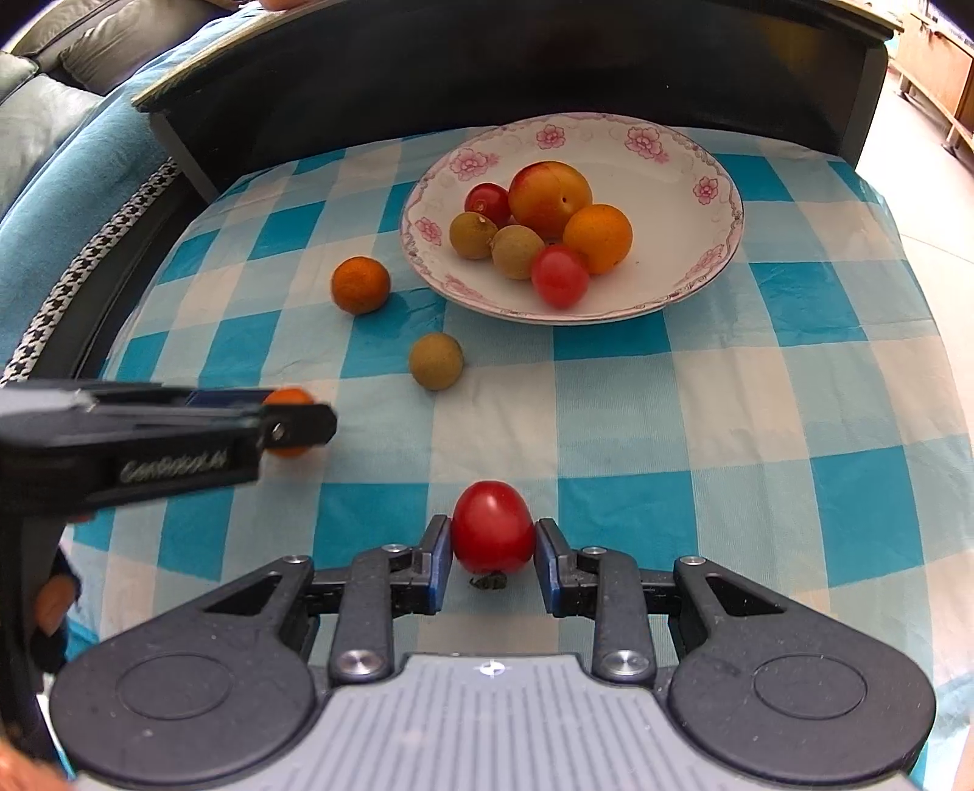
Would it be a mistake to say the red tomato @ (x=492, y=531) is farther from the camera than the small greenish-brown fruit @ (x=434, y=355)?
A: no
B: yes
-> B
Suppose the image is rotated 180 degrees. Which of the mandarin @ (x=360, y=281) or the red tomato @ (x=492, y=531) would end up nearer the top edge?
A: the mandarin
B: the red tomato
-> B
Which fits the blank to make this false, farther from or closer to: 'the red tomato @ (x=492, y=531) is ___ the camera than the mandarin @ (x=360, y=281)'?
A: farther from
B: closer to
-> A
